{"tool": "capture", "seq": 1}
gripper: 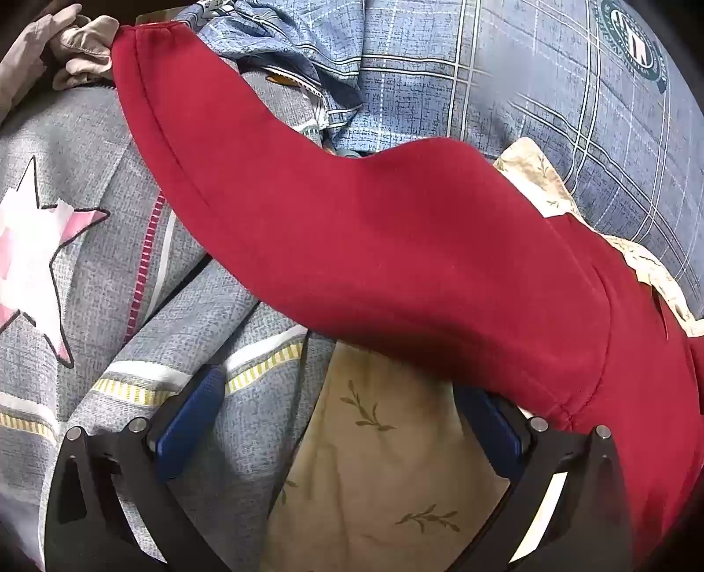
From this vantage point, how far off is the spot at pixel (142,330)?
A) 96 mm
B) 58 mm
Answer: A)
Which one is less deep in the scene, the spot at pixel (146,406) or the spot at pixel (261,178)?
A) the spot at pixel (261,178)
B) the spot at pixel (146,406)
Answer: B)
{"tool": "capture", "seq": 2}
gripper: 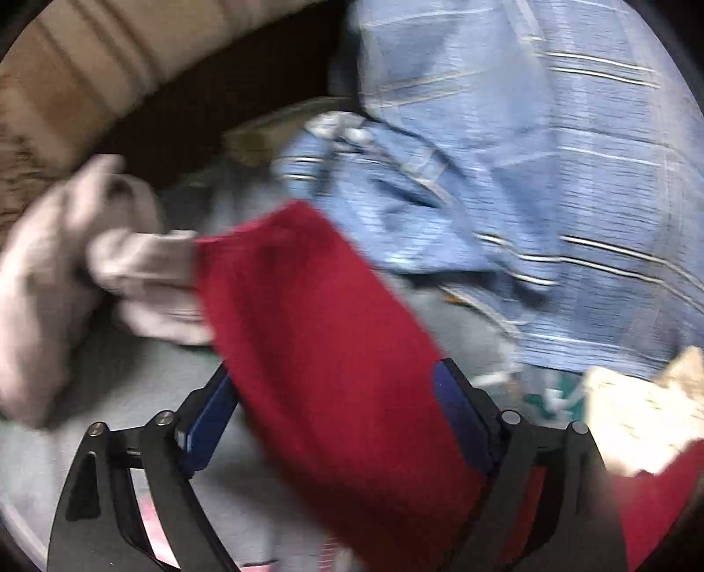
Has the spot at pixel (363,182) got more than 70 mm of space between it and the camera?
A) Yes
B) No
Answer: A)
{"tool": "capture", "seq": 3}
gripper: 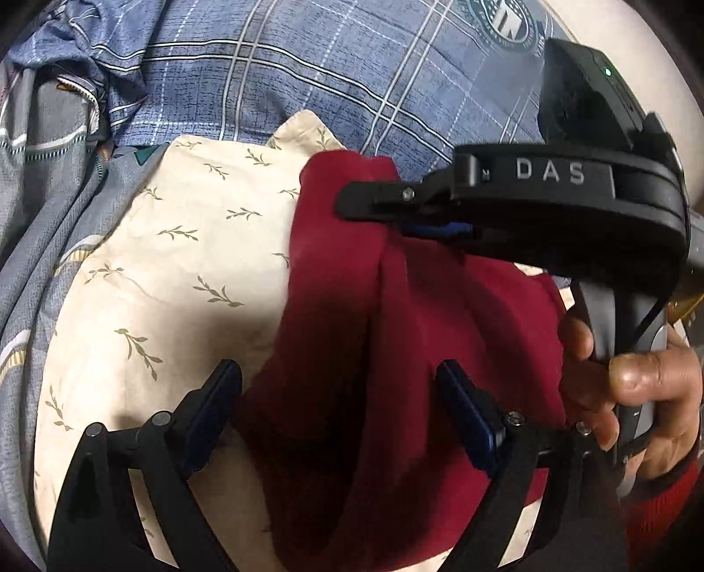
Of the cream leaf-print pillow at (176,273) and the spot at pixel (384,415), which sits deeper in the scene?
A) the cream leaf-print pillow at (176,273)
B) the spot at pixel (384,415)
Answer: A)
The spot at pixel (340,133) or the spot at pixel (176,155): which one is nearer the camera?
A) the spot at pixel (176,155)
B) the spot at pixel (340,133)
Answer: A)
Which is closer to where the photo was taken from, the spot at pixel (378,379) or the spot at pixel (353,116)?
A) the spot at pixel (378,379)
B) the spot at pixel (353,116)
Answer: A)
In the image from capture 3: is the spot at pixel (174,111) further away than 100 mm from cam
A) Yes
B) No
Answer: A)
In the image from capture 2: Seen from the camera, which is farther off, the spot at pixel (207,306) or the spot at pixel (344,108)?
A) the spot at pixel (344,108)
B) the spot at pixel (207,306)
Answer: A)
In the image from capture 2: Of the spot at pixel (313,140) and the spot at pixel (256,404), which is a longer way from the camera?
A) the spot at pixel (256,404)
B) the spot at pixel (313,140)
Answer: B)
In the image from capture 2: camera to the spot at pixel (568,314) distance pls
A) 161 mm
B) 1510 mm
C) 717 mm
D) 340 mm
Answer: A)
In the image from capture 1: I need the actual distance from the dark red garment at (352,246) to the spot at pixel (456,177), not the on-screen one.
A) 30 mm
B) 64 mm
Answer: B)
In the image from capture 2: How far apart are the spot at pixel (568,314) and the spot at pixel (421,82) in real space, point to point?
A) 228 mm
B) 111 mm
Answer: A)
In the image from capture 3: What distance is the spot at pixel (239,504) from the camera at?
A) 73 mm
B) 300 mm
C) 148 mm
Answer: A)
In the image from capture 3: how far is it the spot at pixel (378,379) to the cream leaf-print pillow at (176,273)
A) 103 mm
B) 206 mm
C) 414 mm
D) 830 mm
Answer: A)
